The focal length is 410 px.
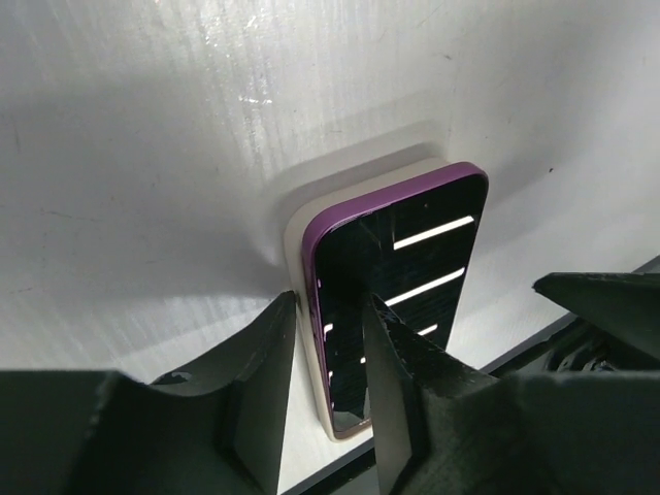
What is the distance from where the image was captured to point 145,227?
11.2 cm

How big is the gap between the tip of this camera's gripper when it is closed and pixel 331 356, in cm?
2.6

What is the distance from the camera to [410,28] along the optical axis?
12.1cm

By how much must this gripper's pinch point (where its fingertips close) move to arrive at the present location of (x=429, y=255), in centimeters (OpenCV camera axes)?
(3.8, -1.7, 0.3)

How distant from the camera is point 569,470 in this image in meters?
0.029

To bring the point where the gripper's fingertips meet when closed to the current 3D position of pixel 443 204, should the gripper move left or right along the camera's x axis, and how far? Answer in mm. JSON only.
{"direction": "right", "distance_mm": 40}

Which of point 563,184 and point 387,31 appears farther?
point 563,184

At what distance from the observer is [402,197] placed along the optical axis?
0.129 metres

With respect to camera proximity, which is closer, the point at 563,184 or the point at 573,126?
the point at 573,126

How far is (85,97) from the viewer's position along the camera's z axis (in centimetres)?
8.9

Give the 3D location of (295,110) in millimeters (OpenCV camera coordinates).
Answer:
(-11, -41, 117)

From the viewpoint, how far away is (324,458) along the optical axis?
0.809 feet

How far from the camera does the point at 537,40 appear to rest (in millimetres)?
151

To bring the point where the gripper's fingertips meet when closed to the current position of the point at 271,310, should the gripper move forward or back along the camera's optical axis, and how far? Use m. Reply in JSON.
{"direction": "back", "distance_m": 0.028}

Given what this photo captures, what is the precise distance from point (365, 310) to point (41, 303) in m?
0.093

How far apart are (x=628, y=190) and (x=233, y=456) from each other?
0.993 feet

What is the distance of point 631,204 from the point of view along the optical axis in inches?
11.06

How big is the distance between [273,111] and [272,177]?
2.0 cm

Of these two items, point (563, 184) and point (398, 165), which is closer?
point (398, 165)

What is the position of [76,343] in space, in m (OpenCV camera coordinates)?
(-0.077, 0.027, 0.120)

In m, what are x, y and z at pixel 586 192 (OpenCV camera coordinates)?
(0.150, -0.036, 0.236)

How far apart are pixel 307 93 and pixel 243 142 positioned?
23 millimetres

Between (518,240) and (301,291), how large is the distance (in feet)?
0.465

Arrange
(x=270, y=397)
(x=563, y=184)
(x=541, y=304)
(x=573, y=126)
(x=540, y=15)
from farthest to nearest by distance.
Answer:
(x=541, y=304)
(x=563, y=184)
(x=573, y=126)
(x=540, y=15)
(x=270, y=397)

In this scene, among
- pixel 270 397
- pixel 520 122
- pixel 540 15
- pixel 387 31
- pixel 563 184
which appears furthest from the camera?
pixel 563 184

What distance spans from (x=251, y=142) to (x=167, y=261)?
0.143 ft

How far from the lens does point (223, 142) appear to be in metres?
0.111
